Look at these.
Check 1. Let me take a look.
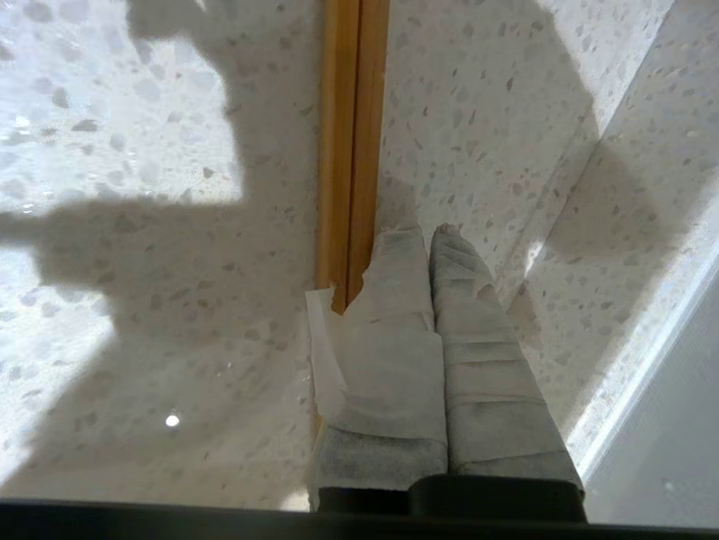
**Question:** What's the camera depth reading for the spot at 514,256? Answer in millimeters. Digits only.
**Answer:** 160

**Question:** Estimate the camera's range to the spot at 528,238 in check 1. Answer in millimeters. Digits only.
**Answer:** 159

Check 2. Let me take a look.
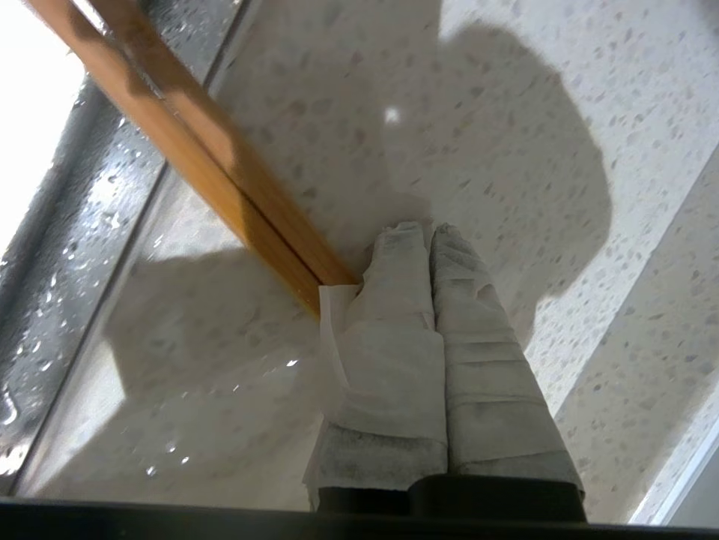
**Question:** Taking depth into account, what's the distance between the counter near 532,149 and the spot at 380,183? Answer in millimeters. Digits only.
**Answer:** 50

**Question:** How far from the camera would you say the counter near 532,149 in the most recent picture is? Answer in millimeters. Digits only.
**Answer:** 139

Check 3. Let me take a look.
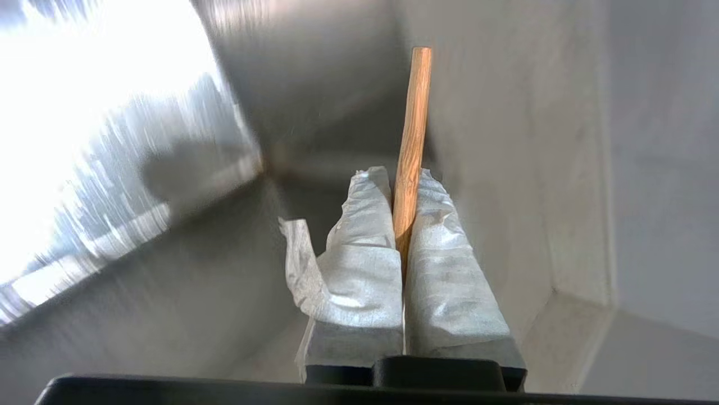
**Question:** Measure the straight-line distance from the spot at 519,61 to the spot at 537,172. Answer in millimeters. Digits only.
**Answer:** 96

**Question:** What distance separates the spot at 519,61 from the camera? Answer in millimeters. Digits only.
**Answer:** 275

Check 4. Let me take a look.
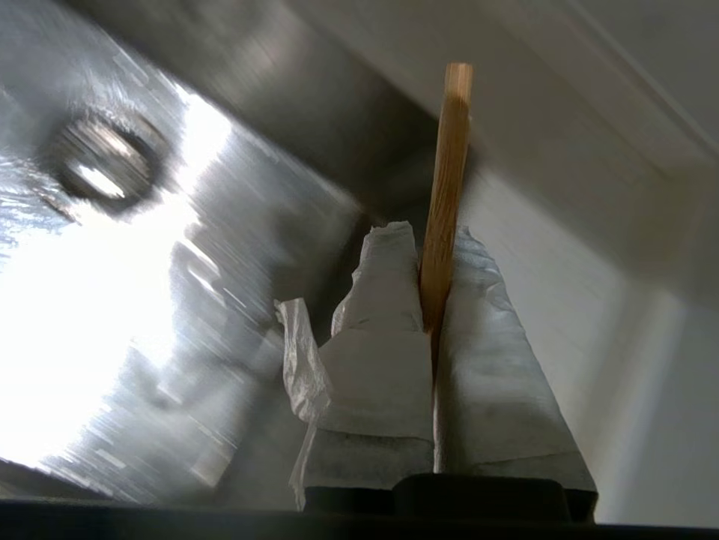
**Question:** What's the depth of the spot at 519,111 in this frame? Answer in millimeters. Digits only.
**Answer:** 364

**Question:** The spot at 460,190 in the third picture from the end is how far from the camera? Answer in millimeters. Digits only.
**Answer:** 133

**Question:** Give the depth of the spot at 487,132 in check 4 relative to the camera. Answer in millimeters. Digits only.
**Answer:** 354

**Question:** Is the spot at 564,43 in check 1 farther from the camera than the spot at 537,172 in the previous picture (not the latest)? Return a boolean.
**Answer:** false

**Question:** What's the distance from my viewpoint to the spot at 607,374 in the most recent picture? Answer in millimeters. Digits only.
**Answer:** 372

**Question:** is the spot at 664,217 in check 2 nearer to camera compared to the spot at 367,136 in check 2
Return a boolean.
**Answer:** false

